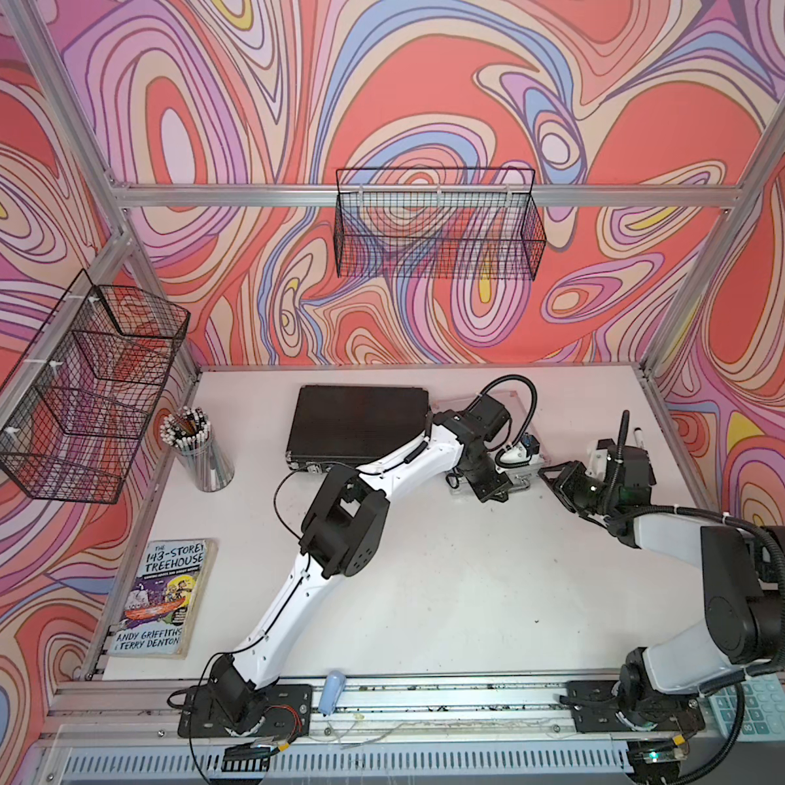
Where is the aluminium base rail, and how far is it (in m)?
(595, 721), 0.735 m
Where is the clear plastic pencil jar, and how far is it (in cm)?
(186, 428), 91.1 cm
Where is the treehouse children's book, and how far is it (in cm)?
(169, 591), 83.9 cm
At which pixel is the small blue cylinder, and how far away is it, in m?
(333, 683), 0.741 m
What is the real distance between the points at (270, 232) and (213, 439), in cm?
43.6
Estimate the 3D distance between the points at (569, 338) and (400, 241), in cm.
49.6
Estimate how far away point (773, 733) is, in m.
0.716
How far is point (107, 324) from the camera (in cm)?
88.3
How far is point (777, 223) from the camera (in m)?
0.844
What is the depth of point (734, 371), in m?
0.950
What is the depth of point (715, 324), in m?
1.036
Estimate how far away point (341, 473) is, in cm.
61.9
